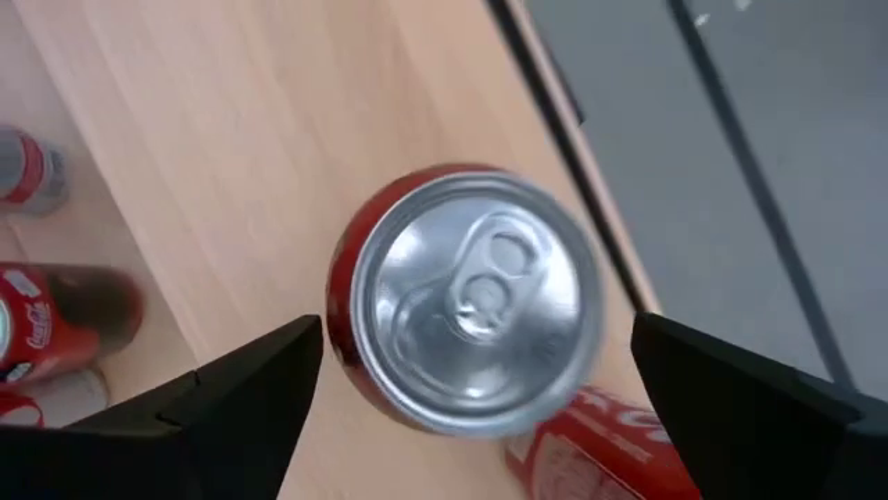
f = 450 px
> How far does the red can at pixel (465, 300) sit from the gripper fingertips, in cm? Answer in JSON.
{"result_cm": 1.0}
